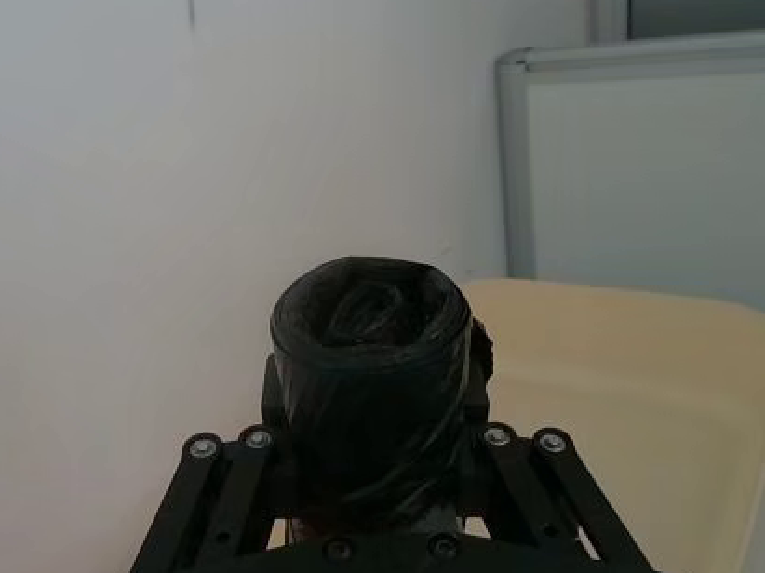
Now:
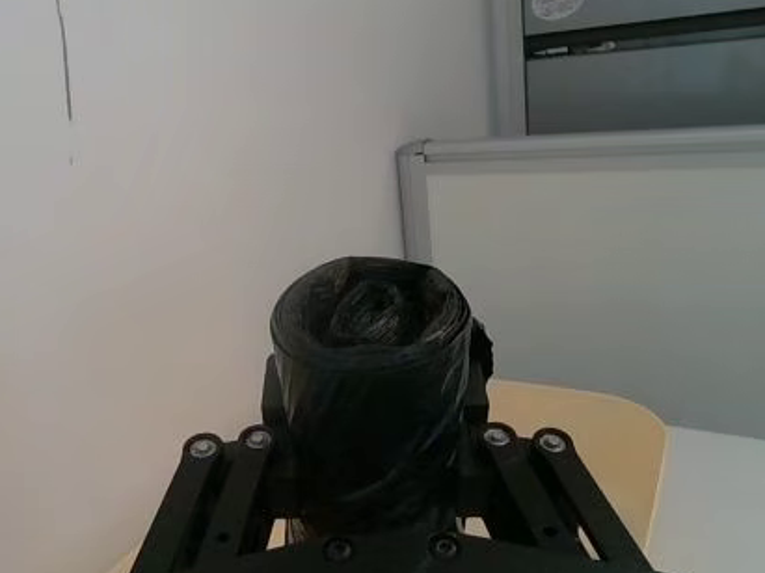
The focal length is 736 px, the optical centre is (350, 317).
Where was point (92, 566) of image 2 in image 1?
hidden
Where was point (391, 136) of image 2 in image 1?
[492, 45]
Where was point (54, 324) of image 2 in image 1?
[183, 232]
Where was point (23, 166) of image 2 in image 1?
[153, 75]
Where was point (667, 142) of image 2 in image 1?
out of view
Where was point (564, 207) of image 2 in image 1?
[675, 114]
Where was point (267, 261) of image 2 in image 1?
[373, 173]
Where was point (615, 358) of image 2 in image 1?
[723, 271]
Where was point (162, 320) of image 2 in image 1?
[279, 230]
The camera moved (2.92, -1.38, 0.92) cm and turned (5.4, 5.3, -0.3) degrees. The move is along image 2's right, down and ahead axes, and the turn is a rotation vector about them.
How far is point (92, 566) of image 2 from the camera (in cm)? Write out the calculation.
Same point in image 1: hidden, so can't triangulate
Estimated depth ≈ 46.3 cm
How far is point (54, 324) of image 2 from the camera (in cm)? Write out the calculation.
Same point in image 1: (183, 232)
Lens distortion: small
Without the rotation = (183, 232) rotated by (-5.4, -5.3, 0.3) degrees = (111, 299)
Shift in x = 111 − 54 = 57 px
Pixels from centre = 111 − 350 = -239 px
Depth = (focal length × move right − pixels from centre × move ahead) / shift = (736 × 2.92 − (-239) × 0.92) / 57 = (2149.12 − (-219.88)) / 57 = 2369 / 57 = 41.6 cm
